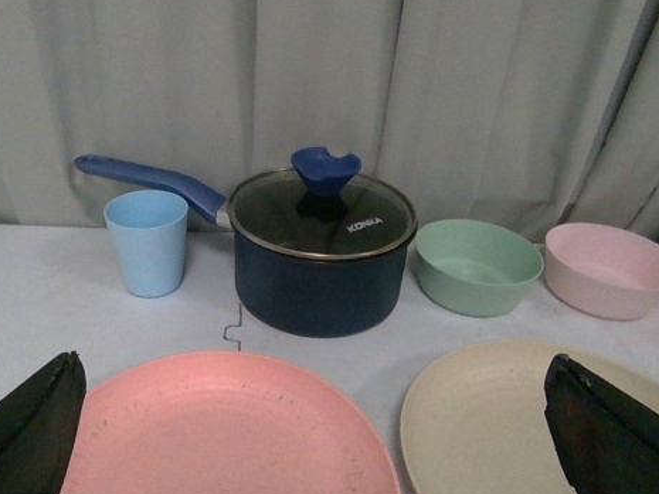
**Question:** To get my fingers lined up with the pink plate near (226,459), which way and how far do I move sideways? Answer in inches.
**Answer:** Roughly 1.0 in left for the pink plate near (226,459).

**Question:** would 10 in of forward travel leave the gripper short of the pink plate near (226,459)
Yes or no?
**Answer:** No.

**Question:** In the gripper's own frame, what's the up/down move from the current aim to the pink plate near (226,459)? Answer in inches.
**Answer:** Go 10.0 in down.

